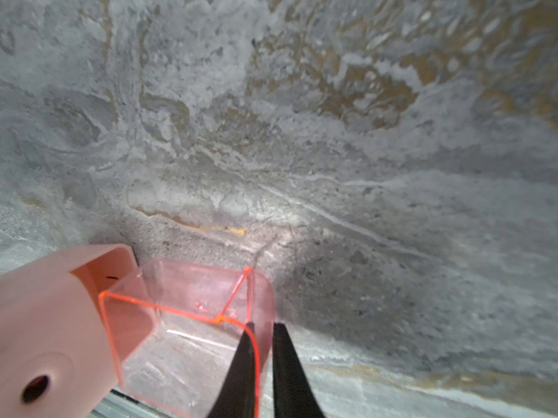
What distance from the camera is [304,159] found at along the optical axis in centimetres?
7.9

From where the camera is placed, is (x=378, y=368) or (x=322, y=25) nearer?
(x=322, y=25)

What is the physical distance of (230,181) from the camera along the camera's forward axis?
0.092 metres

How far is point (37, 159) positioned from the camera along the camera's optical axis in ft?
0.438

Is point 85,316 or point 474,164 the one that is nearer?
point 474,164

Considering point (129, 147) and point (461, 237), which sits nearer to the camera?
point (461, 237)

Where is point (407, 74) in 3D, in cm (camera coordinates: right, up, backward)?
(3.4, 3.3, -6.3)

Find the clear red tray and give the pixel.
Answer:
(188,347)

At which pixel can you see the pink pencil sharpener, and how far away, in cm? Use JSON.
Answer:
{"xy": [25, 326], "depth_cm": 7.9}

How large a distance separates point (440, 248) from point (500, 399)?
0.180 ft

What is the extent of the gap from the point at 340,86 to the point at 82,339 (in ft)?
0.436

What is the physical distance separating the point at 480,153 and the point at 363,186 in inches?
1.14

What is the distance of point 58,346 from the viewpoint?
0.086m

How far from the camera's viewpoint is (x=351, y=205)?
0.079 m

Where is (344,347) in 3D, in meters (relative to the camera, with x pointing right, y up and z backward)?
(0.027, -0.053, -0.099)

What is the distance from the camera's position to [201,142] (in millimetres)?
91

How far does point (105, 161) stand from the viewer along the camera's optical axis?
0.113 m

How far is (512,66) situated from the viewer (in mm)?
56

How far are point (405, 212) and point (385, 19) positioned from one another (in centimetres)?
5.0
